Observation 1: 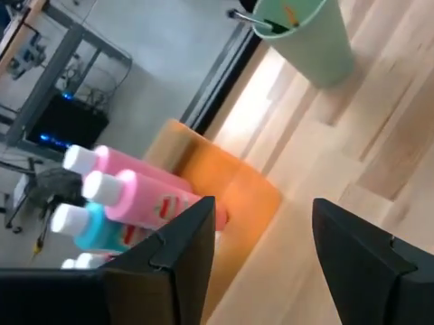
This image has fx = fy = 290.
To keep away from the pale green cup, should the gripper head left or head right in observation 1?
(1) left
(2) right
1
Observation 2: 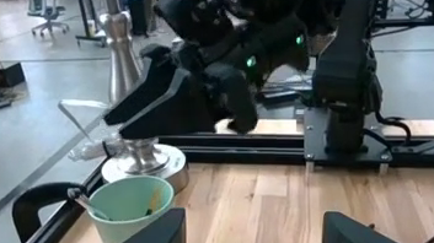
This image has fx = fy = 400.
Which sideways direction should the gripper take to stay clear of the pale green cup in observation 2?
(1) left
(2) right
2
